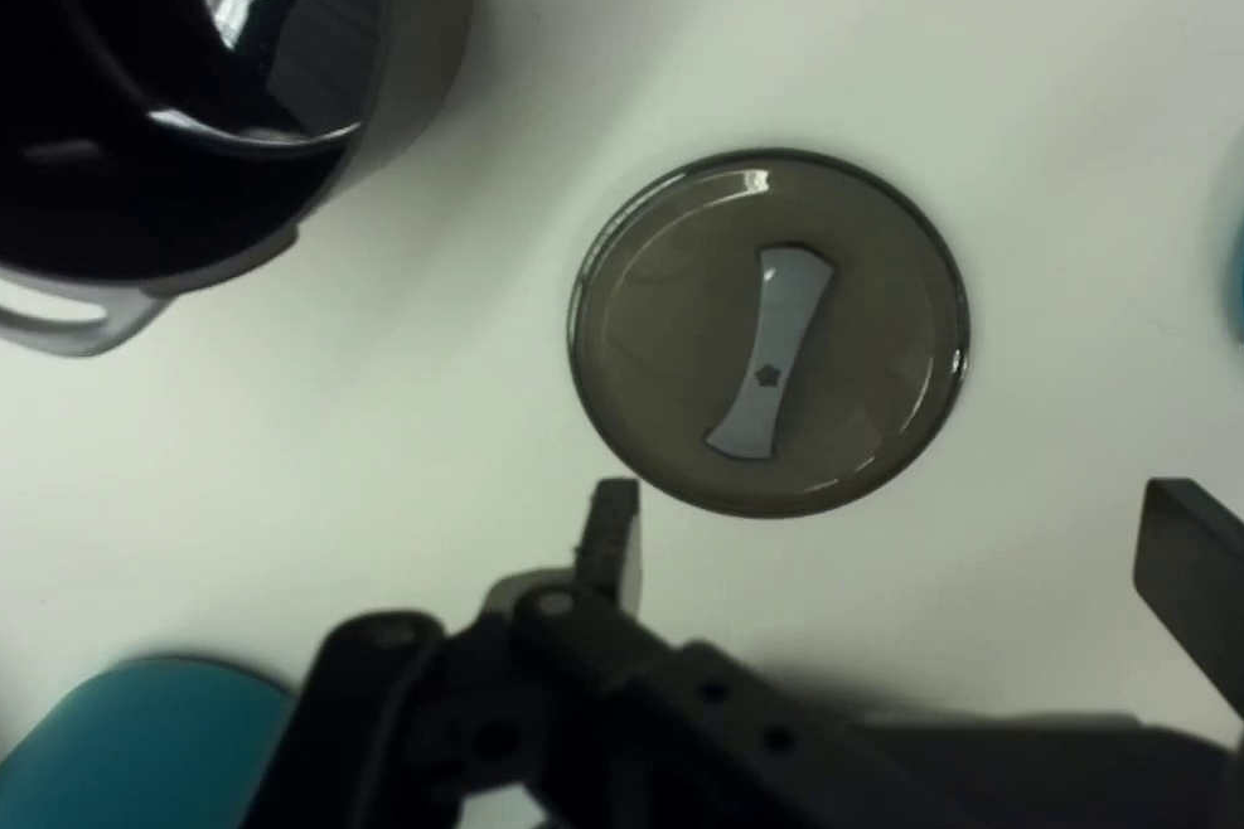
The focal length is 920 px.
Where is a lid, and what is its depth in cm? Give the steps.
Location: (768, 333)
Edge pixels: (570, 333), (968, 333)
Size in the image = 968 - 570 = 398 px
Actual size ≈ 11.1 cm
Depth = focal length × actual size / size in the image = 920 × 11.1 / 398 = 25.7 cm
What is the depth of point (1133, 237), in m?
0.245
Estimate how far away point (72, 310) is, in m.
0.265
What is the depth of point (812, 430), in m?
0.270
